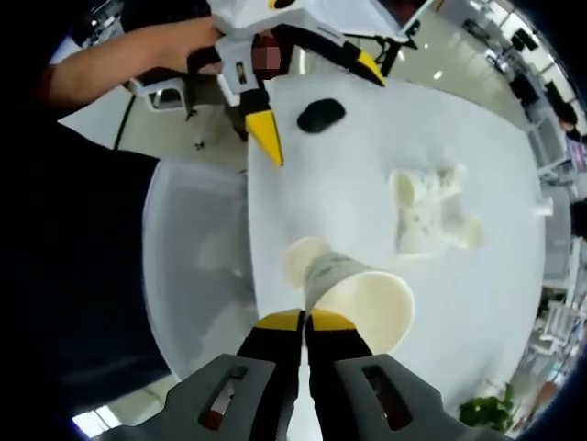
Along the viewing direction, how far away is point (245, 243)? Report lengths in mm. 370 mm.
If you stretched a string from the dark mouse at pixel (320, 116) straight to the translucent chair at pixel (197, 266), how long would it be? Report lengths in mm. 347 mm.
Quick one: depth of the translucent chair at pixel (197, 266)? Report lengths in mm. 278 mm.
Checking: how far is the dark mouse at pixel (320, 116) from my camera right now? Report lengths in mm. 331 mm.
Which lies at a shorter distance from the camera: point (220, 219) or point (368, 271)? Point (368, 271).
I need to know if point (160, 287) is closer than 300 mm to the camera. Yes.
